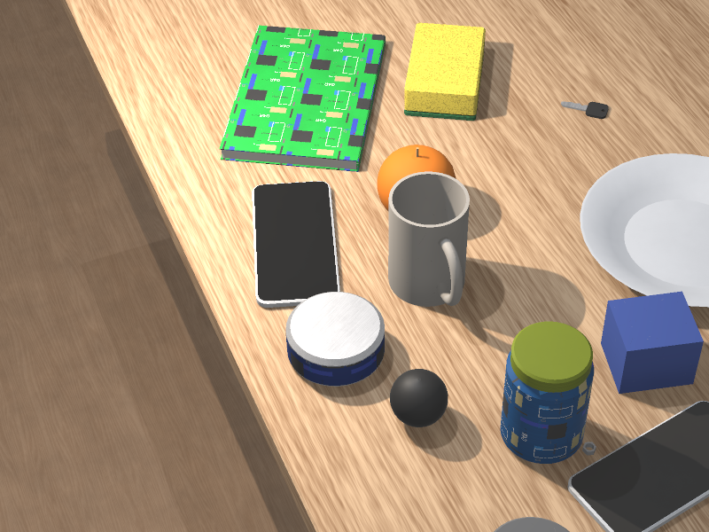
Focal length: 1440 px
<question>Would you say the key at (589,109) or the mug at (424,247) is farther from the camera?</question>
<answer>The key.</answer>
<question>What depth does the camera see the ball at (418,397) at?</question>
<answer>About 1.17 meters.</answer>
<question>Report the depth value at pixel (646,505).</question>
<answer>About 1.13 meters.</answer>
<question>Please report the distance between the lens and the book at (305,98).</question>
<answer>About 1.47 meters.</answer>
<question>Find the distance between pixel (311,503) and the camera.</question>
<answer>About 1.15 meters.</answer>
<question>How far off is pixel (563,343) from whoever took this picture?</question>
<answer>About 1.12 meters.</answer>
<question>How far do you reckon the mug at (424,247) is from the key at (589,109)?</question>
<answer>About 0.33 meters.</answer>
